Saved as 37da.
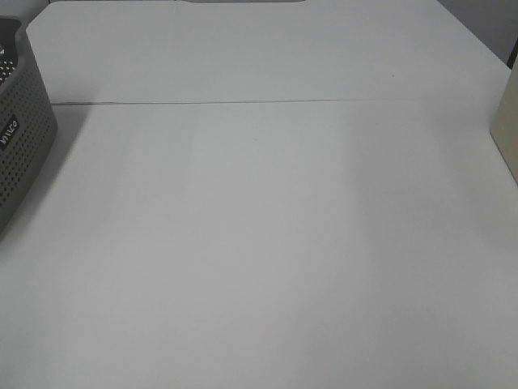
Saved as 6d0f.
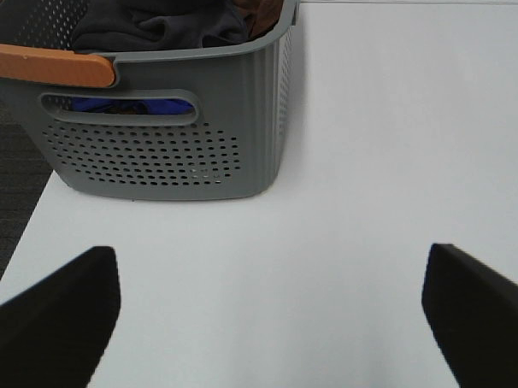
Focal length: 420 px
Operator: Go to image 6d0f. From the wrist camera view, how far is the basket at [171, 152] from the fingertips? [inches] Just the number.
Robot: 10.5
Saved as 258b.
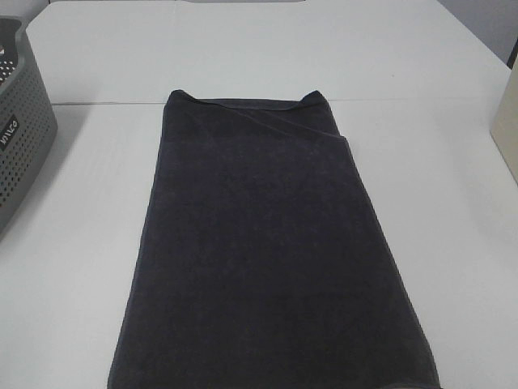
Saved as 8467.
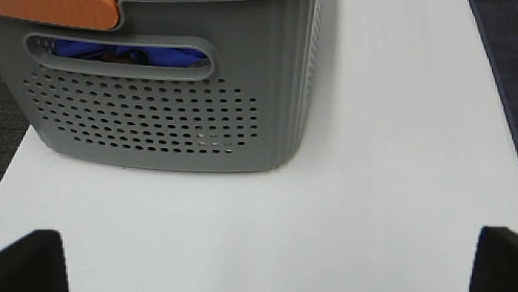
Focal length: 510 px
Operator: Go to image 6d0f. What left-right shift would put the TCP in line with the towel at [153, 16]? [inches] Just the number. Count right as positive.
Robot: -4.5
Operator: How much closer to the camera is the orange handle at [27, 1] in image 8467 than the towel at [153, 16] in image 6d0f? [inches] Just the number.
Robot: 5.4
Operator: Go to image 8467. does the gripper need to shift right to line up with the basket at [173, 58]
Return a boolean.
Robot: False
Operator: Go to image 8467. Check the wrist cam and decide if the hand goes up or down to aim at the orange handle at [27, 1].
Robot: up
